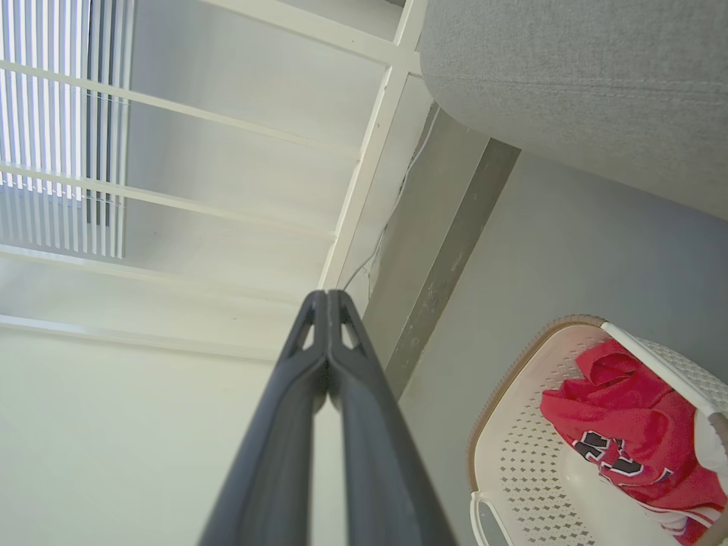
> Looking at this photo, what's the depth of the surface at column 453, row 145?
0.823 m
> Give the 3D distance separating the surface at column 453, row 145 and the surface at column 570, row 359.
0.535 m
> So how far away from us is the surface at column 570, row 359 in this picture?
0.440 m
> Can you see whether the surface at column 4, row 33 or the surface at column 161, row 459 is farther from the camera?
the surface at column 161, row 459
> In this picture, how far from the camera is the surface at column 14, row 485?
0.725 m
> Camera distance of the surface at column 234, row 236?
1.050 m
